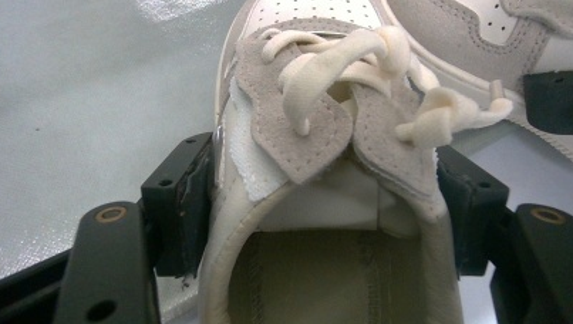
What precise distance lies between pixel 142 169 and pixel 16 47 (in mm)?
97

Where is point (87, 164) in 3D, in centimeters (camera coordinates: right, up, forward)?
(-8.9, -0.1, 13.9)

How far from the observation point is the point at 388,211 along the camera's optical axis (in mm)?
69

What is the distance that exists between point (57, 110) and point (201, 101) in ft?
0.219

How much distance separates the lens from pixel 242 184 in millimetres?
63

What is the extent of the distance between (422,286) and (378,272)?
2.1 cm

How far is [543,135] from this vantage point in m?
0.163

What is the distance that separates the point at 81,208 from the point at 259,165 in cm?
10.9

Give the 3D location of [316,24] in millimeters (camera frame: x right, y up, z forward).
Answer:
(8, 38, 86)

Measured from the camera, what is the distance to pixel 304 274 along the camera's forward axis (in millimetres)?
96

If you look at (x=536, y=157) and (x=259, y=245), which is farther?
(x=536, y=157)

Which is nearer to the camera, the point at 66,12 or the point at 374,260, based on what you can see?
the point at 374,260

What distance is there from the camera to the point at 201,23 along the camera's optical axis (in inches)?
6.78

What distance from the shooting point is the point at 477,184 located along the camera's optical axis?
0.073m

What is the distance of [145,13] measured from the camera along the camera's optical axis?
0.172m

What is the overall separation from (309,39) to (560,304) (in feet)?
0.229

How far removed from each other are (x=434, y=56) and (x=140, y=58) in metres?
0.153

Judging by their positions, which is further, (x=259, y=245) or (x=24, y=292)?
(x=259, y=245)

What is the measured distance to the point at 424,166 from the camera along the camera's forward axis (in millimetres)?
60

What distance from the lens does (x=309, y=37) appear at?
0.075 metres

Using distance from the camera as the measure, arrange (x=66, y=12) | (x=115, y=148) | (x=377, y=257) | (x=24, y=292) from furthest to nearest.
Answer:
(x=66, y=12) → (x=115, y=148) → (x=377, y=257) → (x=24, y=292)

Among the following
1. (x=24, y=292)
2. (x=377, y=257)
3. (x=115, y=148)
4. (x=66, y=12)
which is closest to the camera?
(x=24, y=292)

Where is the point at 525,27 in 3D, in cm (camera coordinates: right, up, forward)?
(11.8, 6.7, 14.9)
